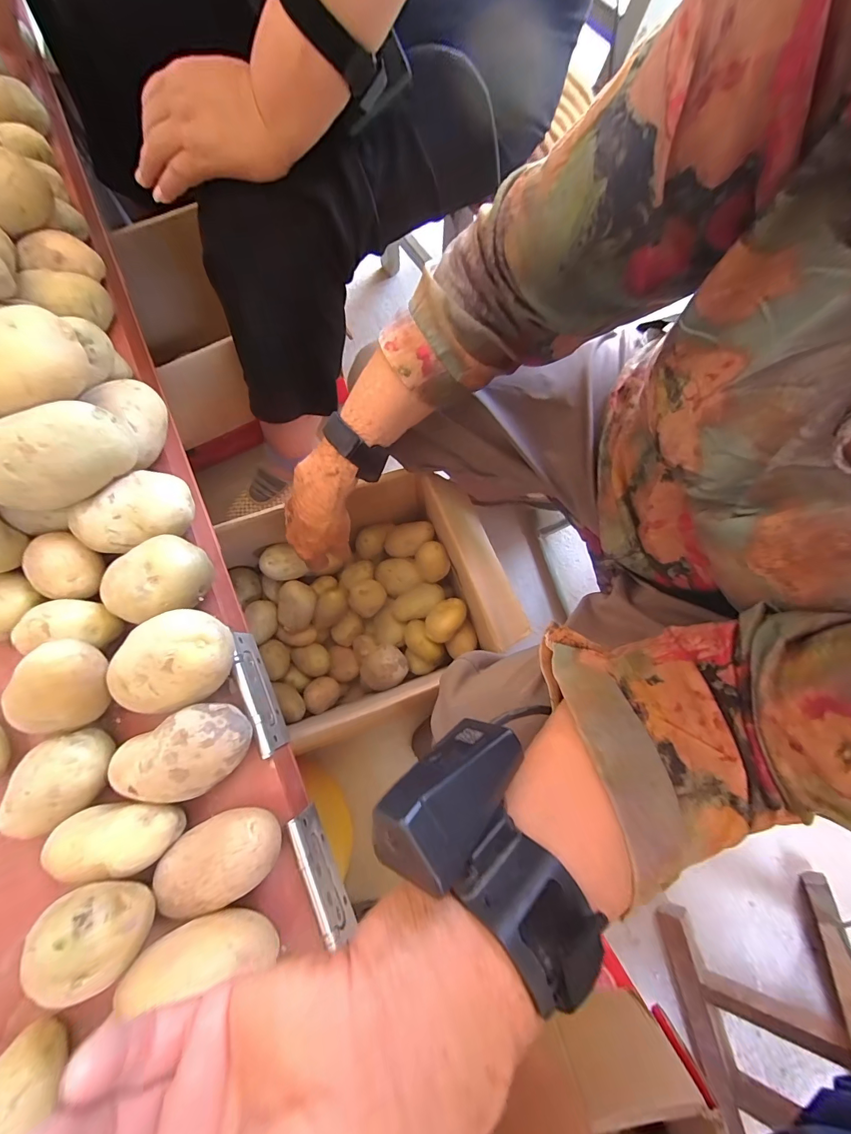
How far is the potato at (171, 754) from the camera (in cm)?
26.8
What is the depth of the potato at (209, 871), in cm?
25.9
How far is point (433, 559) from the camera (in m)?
0.539
